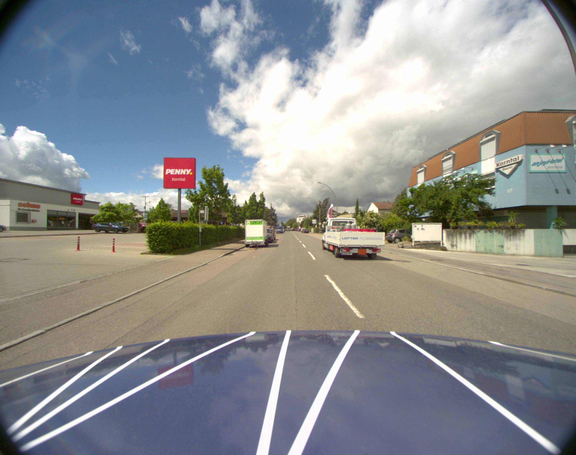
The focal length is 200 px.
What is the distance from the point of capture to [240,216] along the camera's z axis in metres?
27.8

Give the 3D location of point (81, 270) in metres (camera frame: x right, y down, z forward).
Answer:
(-7.74, 1.50, 7.55)

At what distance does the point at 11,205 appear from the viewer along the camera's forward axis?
87.5ft

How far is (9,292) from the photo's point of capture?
5115 millimetres

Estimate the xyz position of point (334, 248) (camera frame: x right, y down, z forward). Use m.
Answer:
(2.72, 1.12, 12.15)

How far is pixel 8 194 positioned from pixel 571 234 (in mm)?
66087

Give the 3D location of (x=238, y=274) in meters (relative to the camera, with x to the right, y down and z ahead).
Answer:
(-1.94, 1.69, 7.70)

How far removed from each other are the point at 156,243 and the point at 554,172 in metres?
29.0

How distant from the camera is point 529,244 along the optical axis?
16.1m

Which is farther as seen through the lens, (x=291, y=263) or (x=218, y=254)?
(x=218, y=254)

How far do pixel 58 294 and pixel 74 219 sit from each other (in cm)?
4250

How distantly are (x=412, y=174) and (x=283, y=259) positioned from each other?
29608 mm

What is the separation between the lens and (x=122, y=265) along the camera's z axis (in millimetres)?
8579

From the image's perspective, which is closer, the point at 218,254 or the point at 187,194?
the point at 218,254

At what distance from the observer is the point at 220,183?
62.5 ft

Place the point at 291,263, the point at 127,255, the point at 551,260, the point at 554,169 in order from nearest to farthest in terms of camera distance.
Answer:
the point at 291,263, the point at 127,255, the point at 551,260, the point at 554,169

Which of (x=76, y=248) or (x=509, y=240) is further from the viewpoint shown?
(x=509, y=240)

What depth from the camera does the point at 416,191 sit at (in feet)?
78.5

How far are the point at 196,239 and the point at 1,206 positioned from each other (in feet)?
111

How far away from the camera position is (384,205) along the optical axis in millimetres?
78978

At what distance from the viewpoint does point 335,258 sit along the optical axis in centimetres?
1121

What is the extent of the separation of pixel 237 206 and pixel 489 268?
24949mm

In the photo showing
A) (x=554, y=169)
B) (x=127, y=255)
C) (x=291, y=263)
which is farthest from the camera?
(x=554, y=169)
